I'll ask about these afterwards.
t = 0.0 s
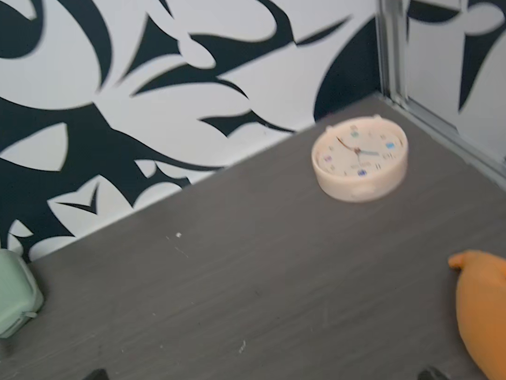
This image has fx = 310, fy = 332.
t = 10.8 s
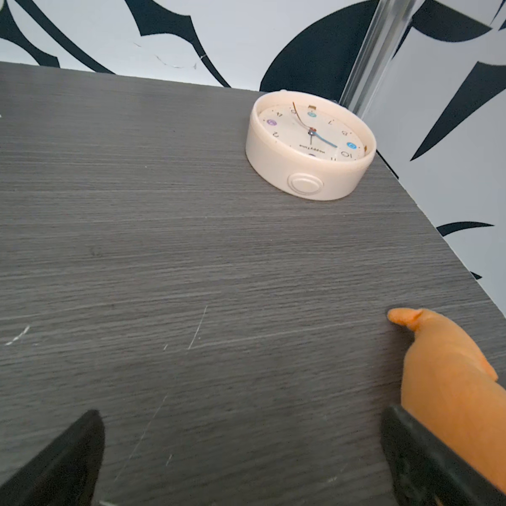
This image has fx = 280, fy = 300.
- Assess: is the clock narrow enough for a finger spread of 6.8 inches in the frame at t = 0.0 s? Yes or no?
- yes
